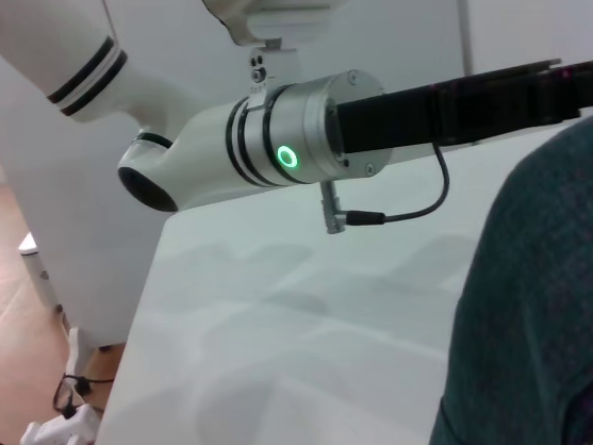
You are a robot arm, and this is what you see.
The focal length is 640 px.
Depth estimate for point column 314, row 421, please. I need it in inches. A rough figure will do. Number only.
15
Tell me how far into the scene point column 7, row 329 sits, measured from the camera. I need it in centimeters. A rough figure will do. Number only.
254
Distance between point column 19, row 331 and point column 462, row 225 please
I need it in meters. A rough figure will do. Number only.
2.31
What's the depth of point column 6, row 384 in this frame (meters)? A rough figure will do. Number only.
2.18
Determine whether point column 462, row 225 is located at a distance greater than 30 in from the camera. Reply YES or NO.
NO
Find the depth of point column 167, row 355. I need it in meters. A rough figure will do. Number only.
0.49
